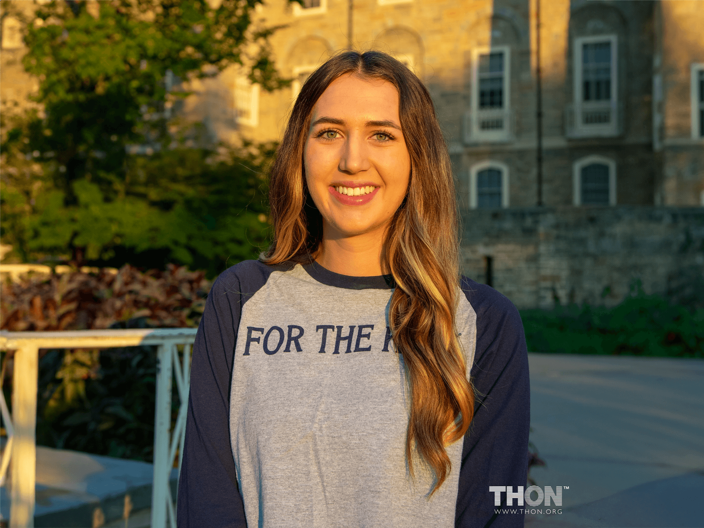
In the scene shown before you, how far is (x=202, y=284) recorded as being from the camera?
17.7 feet

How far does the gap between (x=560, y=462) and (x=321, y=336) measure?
3969 millimetres

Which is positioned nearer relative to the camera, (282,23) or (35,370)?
(35,370)

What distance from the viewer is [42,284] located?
6.11 m

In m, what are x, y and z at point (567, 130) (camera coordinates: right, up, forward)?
(7.71, 4.76, 23.78)

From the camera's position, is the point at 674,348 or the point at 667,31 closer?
the point at 674,348

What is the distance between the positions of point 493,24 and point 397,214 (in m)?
24.8

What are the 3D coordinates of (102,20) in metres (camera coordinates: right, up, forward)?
(-3.12, 3.05, 8.34)

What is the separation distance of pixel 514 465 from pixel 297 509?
1.71 ft

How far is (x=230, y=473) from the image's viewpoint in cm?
163

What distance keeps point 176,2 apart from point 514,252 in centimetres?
1175

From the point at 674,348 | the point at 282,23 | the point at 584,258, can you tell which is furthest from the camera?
the point at 282,23

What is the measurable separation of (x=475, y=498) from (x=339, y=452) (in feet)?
1.12

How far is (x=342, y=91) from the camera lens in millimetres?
1753

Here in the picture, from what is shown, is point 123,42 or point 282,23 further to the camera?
point 282,23

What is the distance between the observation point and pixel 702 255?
54.2 ft

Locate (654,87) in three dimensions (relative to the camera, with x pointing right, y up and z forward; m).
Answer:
(9.92, 5.79, 21.81)

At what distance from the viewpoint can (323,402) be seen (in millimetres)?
1581

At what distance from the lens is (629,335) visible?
14453 millimetres

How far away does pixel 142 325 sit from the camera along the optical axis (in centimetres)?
481

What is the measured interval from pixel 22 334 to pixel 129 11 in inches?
288

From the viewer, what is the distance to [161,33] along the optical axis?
28.1 ft

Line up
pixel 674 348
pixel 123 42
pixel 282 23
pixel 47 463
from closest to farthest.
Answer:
pixel 47 463 < pixel 123 42 < pixel 674 348 < pixel 282 23
